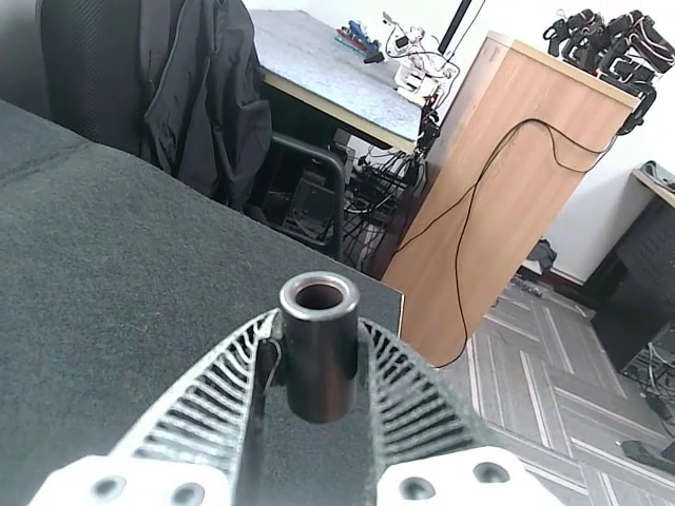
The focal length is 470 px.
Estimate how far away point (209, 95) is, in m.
0.801
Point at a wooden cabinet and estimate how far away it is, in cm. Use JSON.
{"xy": [506, 178], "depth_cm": 136.2}
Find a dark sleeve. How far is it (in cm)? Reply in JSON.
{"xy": [319, 349], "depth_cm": 11.5}
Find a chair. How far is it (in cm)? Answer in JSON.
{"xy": [90, 79], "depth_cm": 59.3}
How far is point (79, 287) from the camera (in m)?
0.281
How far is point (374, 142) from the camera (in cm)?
105.7
